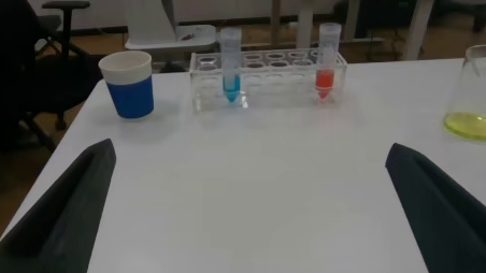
**If this photo were flipped left to right, would the test tube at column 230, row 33 appear to the left or right of the cup?**
Left

**Which half of the picture would contain the cup, left or right, after a flip that keeps the top and bottom edges where they are?**
Right

